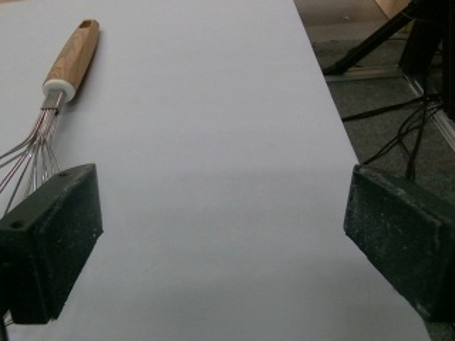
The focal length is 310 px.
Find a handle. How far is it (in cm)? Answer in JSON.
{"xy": [67, 73], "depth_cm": 20.3}
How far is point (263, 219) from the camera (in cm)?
13.6
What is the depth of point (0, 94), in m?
0.24
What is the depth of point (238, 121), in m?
0.18
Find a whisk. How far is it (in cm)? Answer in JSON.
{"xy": [31, 161], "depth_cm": 17.7}
